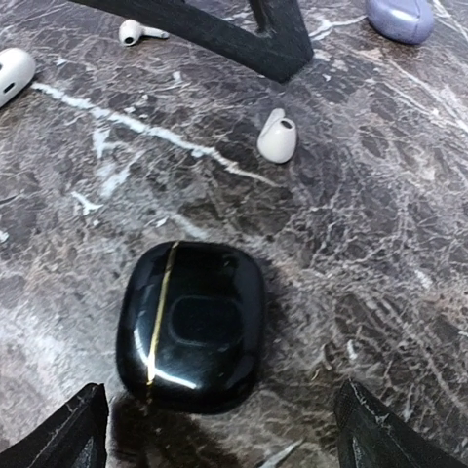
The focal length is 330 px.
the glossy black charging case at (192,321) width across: 41 millimetres
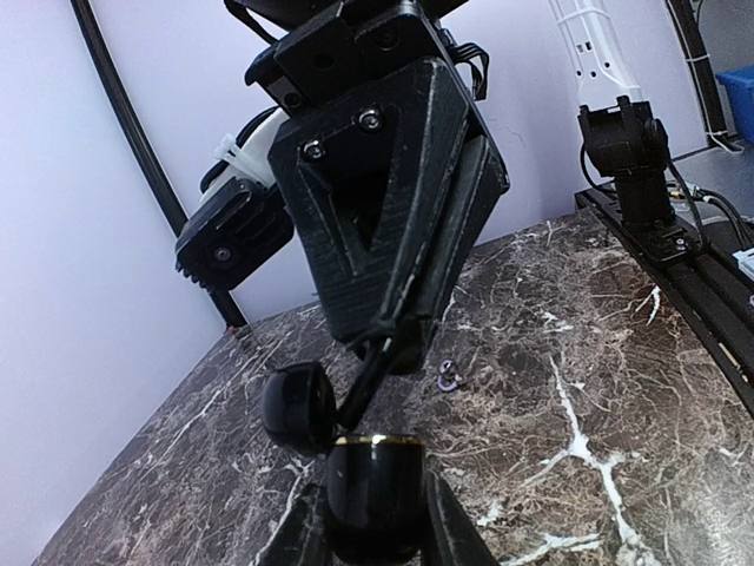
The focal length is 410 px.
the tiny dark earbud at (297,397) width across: 16 millimetres
